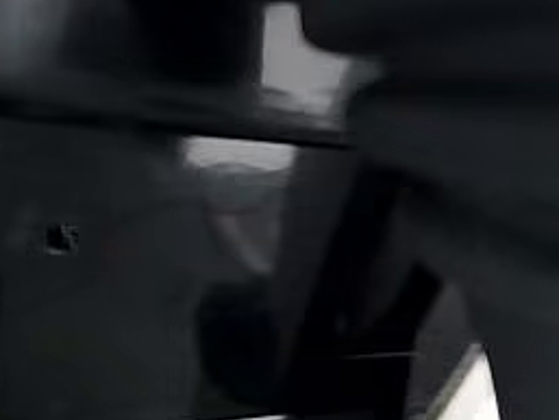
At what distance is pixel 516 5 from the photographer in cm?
8.6

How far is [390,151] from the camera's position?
104mm

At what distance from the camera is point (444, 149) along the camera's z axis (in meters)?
0.099

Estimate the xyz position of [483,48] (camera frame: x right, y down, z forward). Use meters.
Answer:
(0.026, -0.020, 0.094)

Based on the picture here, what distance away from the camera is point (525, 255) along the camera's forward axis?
0.294 ft

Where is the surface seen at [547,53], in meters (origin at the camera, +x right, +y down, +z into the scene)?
(0.032, -0.018, 0.089)

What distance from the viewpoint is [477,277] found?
3.49 inches

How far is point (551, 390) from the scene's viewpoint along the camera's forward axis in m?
0.093

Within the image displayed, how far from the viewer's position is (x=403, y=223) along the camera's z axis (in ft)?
0.372

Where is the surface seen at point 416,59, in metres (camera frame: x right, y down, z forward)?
(0.019, -0.021, 0.103)

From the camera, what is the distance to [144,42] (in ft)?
0.403

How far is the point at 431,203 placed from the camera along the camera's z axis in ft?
0.303
